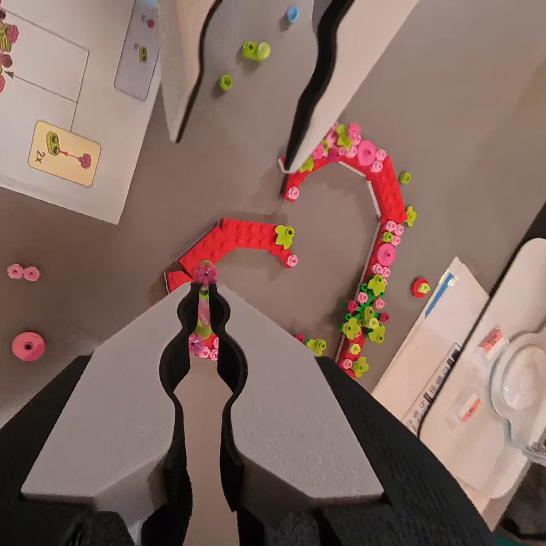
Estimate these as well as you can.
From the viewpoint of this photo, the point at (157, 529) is 22.3 cm away.
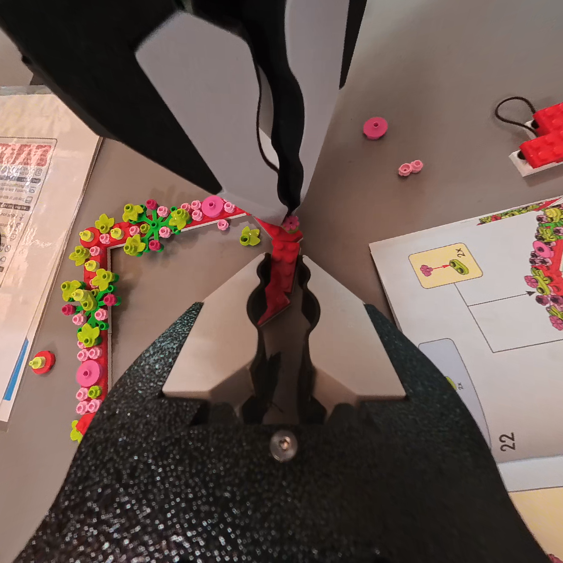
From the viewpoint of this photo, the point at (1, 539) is 14.9 cm away.
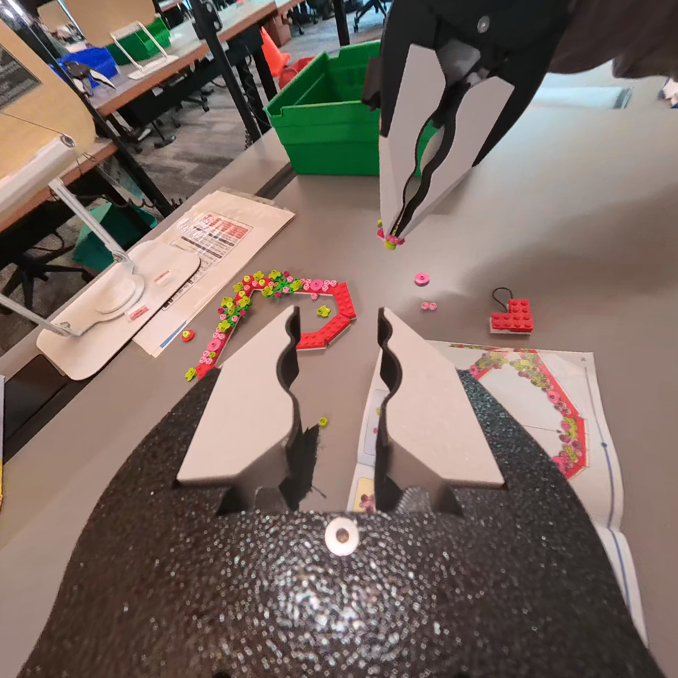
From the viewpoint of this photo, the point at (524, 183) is 36.2 cm away.
